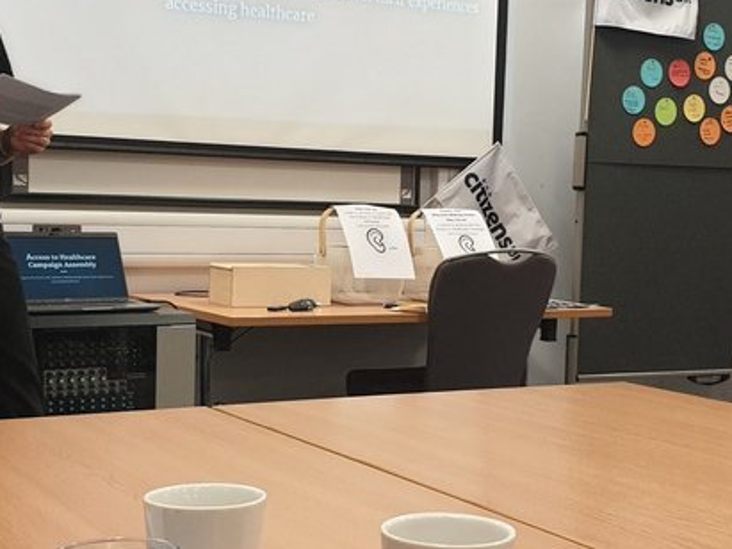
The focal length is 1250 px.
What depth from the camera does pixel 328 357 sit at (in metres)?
4.26

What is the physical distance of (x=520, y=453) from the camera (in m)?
1.46

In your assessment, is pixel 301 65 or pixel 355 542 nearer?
pixel 355 542

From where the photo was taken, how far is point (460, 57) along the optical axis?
4369mm

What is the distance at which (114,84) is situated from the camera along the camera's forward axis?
12.4 feet

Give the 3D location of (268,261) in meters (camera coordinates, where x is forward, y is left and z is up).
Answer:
(4.11, 0.32, 0.04)

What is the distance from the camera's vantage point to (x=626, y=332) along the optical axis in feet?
14.5

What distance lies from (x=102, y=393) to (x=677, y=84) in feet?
7.96

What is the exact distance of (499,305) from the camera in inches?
135

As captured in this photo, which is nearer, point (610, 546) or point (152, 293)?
point (610, 546)

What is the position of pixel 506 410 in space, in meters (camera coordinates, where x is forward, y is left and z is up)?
(1.76, -0.20, -0.19)

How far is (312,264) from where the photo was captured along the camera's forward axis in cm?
396

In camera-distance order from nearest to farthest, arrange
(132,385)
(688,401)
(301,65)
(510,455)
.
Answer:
(510,455), (688,401), (132,385), (301,65)

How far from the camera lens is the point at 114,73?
3789 millimetres

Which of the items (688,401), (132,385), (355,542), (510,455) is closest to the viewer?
(355,542)

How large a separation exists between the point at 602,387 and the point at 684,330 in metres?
2.63

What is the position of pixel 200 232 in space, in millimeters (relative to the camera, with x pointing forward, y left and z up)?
(3973, 523, 132)

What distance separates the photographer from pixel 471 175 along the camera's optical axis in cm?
425

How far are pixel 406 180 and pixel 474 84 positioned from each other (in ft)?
1.37

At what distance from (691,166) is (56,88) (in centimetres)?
227

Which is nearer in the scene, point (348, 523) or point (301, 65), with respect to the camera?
point (348, 523)

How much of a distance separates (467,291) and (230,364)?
1.05m

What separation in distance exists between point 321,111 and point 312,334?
747 mm
